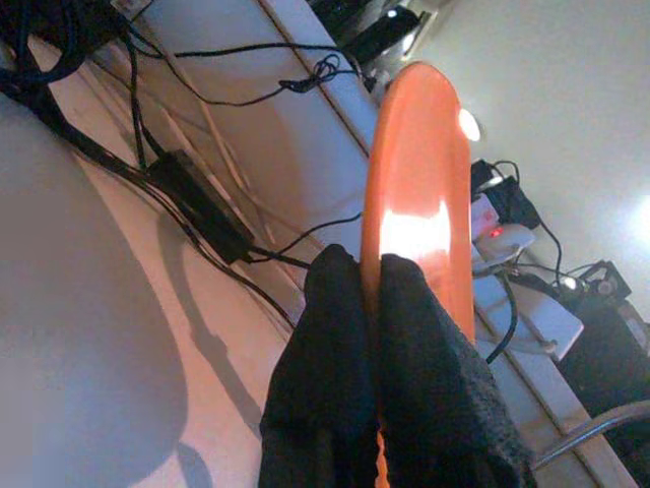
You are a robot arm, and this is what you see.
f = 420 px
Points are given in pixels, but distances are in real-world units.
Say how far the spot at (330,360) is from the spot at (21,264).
18.7 cm
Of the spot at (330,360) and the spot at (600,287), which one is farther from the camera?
the spot at (600,287)
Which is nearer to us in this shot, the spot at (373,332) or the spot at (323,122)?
the spot at (373,332)
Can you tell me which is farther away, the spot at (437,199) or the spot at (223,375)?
the spot at (223,375)
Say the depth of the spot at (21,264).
18.7 cm
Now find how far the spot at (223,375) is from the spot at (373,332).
23.4 cm
